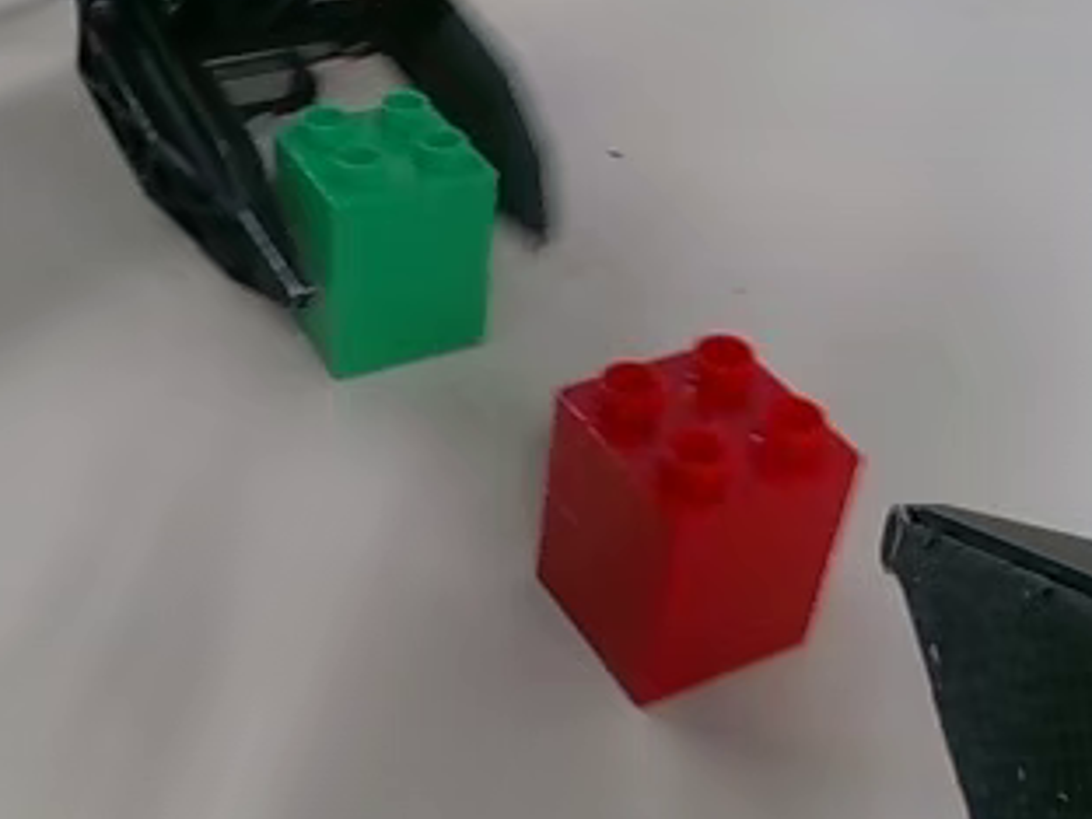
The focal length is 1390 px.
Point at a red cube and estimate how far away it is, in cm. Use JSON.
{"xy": [687, 512], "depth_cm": 18.4}
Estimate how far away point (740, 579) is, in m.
0.195
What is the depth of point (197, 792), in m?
0.193
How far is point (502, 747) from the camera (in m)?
0.198
